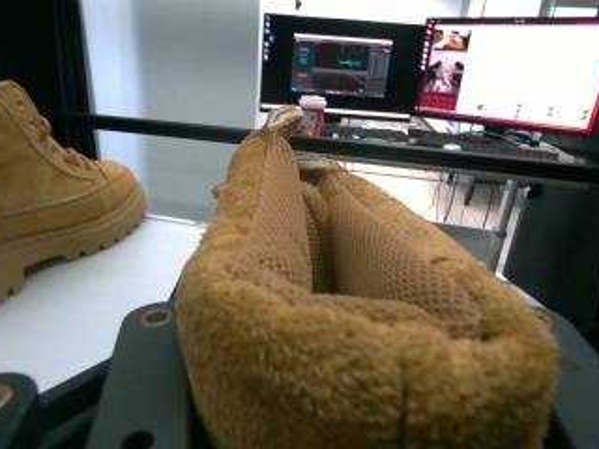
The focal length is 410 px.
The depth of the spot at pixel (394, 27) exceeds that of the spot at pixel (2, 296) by 122 cm.
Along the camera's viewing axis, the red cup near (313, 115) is 130 cm out.
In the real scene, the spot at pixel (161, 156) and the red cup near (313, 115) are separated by 77 cm, point to point.
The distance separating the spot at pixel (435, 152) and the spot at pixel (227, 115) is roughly 93 cm.
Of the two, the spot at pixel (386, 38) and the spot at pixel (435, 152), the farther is the spot at pixel (386, 38).
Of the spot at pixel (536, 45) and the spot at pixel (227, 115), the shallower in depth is the spot at pixel (536, 45).
